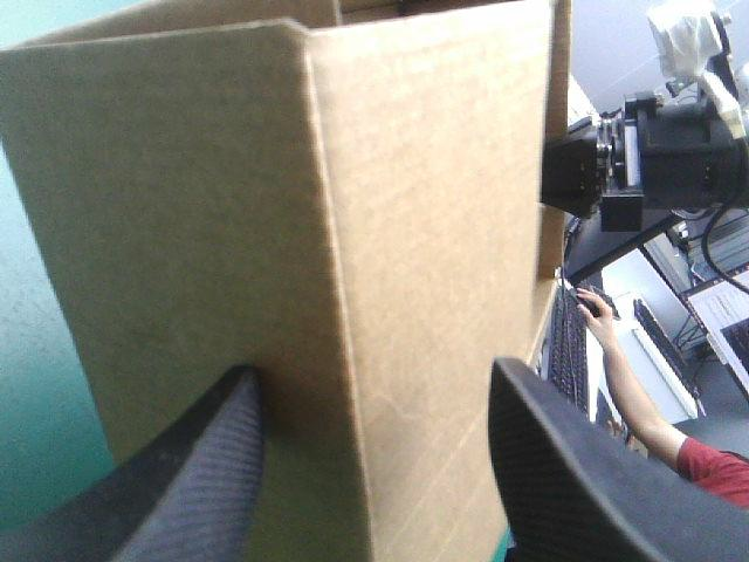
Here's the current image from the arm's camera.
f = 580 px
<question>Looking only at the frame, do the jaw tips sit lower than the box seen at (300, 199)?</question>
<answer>yep</answer>
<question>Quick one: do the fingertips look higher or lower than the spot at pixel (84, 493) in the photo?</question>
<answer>higher</answer>
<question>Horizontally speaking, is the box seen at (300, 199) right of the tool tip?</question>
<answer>nope</answer>
